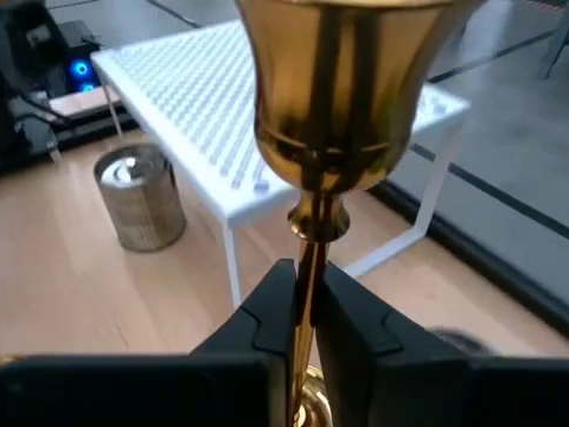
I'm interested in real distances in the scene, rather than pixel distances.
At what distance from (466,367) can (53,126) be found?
2.122 ft

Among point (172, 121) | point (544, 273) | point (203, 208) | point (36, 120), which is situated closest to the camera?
point (172, 121)

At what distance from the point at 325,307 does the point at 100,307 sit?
32.9 cm

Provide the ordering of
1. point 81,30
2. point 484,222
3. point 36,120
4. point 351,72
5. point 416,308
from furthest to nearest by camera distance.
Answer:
point 81,30 > point 484,222 > point 36,120 > point 416,308 > point 351,72

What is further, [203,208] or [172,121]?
[203,208]

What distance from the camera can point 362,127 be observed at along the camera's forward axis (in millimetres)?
70

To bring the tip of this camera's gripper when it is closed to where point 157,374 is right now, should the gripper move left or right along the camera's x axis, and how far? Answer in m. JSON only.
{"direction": "left", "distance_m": 0.018}

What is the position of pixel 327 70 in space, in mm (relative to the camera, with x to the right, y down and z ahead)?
(7, -24, 64)

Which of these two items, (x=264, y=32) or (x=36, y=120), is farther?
(x=36, y=120)

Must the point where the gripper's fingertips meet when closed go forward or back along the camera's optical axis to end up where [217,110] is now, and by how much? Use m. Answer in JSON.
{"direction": "forward", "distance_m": 0.202}

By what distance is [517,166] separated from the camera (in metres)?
1.968

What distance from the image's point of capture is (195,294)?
364 millimetres

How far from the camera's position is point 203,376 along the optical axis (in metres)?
0.034

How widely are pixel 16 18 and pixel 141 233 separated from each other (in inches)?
8.58

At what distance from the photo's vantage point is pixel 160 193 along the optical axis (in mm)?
368

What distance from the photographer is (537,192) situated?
182.0 centimetres

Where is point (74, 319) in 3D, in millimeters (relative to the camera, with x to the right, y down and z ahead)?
(-193, 97, 343)

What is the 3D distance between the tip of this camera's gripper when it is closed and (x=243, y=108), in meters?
0.233

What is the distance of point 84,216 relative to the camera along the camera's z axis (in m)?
0.444

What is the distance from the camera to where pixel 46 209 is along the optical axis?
45.3cm

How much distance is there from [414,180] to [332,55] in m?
0.426

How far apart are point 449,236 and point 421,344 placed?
363 millimetres

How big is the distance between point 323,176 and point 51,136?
57.4cm

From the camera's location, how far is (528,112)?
2.368m

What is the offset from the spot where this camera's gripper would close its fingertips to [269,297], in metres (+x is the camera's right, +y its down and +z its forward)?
(-0.010, -0.001, -0.030)

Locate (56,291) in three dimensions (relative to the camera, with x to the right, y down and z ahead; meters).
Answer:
(-0.224, 0.076, 0.366)
